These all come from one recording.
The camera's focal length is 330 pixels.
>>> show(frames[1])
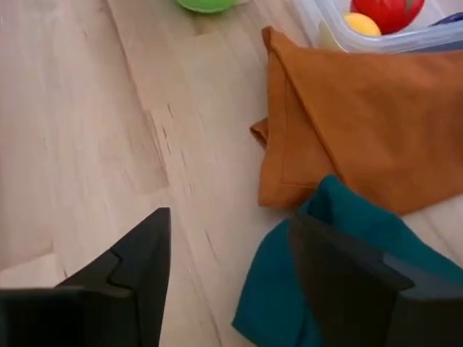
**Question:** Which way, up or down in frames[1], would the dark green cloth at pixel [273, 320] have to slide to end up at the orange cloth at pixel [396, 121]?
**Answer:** up

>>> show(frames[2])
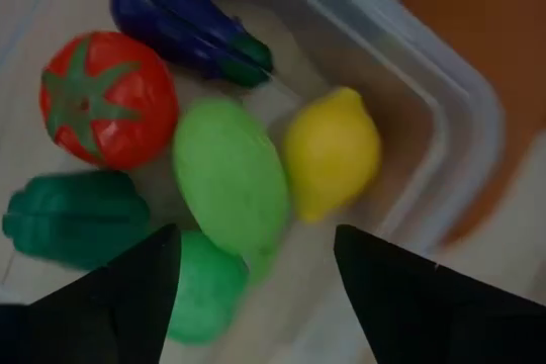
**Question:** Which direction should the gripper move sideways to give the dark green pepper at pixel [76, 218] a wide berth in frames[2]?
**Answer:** right

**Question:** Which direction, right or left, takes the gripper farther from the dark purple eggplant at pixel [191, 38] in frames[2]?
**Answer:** right

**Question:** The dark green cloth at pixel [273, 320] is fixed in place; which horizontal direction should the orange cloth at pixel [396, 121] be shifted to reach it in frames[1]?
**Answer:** left

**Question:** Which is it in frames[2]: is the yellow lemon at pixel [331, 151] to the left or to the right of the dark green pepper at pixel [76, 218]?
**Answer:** right

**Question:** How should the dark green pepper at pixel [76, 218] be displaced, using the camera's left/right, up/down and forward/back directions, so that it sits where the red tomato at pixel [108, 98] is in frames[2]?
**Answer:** 14 millimetres right, 43 millimetres up, 4 millimetres back

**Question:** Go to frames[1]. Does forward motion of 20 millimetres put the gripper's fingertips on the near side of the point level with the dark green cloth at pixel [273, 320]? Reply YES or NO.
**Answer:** YES

